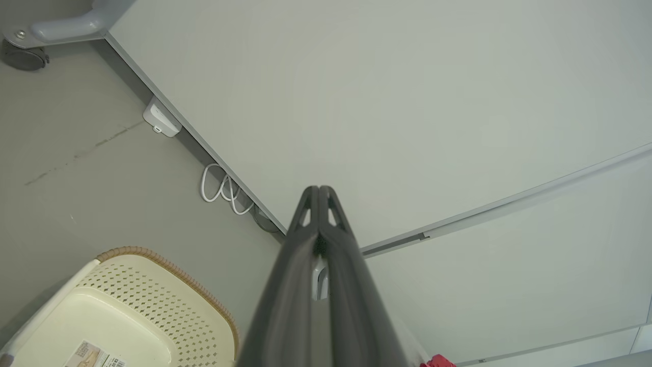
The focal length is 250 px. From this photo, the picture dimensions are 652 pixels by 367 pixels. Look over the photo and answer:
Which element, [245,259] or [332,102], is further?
[245,259]

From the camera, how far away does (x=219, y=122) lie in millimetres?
666

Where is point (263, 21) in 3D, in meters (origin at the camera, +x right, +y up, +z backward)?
(-0.133, 0.335, -0.535)

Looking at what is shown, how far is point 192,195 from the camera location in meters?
0.68

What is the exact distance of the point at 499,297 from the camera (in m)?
1.03

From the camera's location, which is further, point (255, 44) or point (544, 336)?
point (544, 336)

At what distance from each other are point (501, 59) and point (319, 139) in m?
0.47

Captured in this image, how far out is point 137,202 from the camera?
0.54 metres

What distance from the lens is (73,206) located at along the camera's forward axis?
1.418 feet

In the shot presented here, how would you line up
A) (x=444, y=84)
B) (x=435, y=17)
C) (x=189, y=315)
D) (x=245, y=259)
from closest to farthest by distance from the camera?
(x=189, y=315) → (x=435, y=17) → (x=444, y=84) → (x=245, y=259)

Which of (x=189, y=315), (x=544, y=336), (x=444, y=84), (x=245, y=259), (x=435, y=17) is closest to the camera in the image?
(x=189, y=315)

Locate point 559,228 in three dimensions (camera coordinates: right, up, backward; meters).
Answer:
(0.797, -0.180, -0.812)

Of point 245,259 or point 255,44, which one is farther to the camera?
point 245,259

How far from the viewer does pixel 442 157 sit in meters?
0.69

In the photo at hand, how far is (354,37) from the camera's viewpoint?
1.788ft

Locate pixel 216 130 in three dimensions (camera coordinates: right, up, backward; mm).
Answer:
(-295, 123, -680)

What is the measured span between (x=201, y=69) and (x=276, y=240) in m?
0.62

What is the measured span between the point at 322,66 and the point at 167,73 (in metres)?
0.38

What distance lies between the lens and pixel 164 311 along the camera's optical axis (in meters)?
0.44

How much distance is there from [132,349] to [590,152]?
1172mm

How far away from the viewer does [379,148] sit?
68.9 centimetres

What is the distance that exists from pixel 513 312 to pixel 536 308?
3.78 inches

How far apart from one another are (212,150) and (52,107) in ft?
1.11
